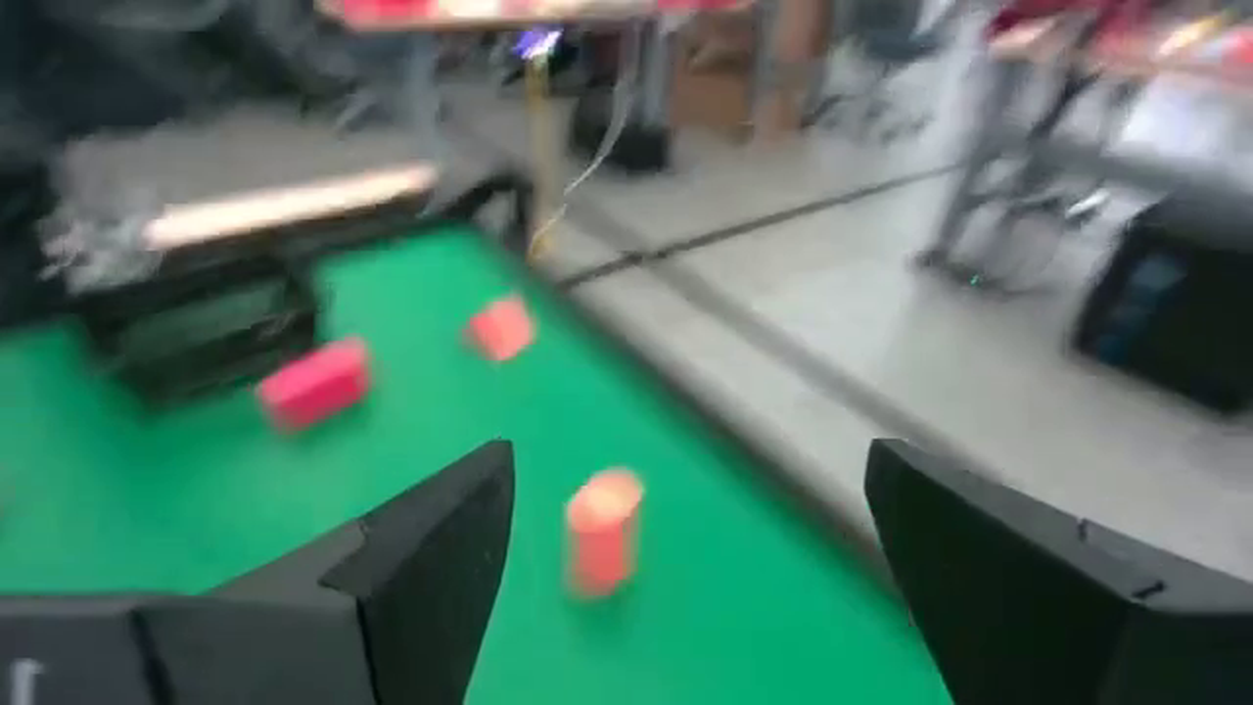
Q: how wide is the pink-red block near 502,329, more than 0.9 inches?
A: Yes.
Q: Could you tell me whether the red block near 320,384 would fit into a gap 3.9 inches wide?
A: Yes.
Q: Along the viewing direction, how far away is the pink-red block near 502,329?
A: Approx. 20.0 inches.
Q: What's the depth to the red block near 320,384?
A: Approx. 16.8 inches.
